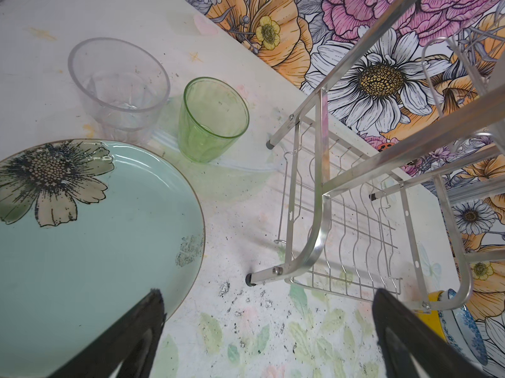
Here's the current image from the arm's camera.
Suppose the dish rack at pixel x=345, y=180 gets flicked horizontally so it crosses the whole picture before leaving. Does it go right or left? left
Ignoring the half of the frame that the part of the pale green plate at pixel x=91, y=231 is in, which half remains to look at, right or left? right
